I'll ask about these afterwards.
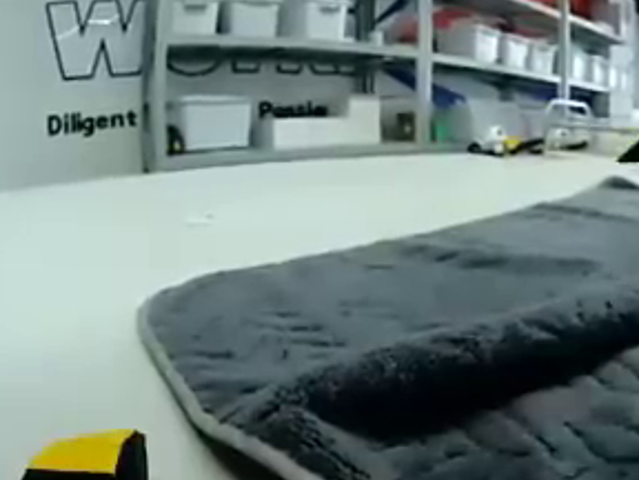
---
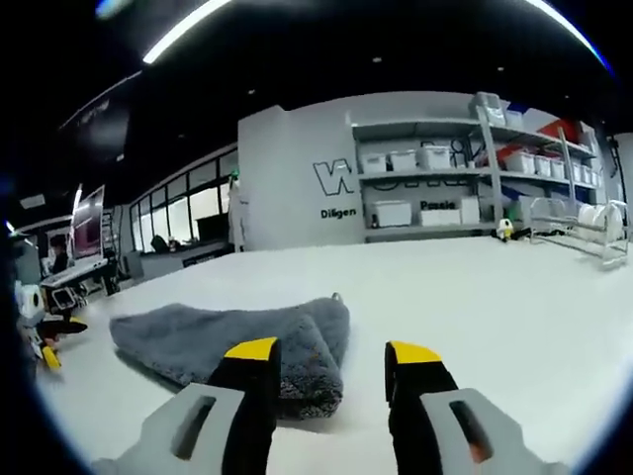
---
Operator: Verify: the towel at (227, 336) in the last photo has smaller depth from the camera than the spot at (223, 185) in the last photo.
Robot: Yes.
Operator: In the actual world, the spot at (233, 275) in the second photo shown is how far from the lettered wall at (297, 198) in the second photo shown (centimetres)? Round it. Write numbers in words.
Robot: Two hundred twenty-nine centimetres.
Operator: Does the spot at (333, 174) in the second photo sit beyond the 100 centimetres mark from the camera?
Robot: Yes.
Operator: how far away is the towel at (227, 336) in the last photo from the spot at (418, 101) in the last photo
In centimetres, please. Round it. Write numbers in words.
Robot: Three hundred twenty-one centimetres.
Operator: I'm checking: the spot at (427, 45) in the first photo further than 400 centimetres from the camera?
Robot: No.
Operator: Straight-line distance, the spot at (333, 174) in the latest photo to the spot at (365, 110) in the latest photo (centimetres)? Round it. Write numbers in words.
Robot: One hundred five centimetres.
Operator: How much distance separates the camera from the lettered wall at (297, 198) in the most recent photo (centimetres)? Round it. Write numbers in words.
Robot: Two hundred eighty centimetres.
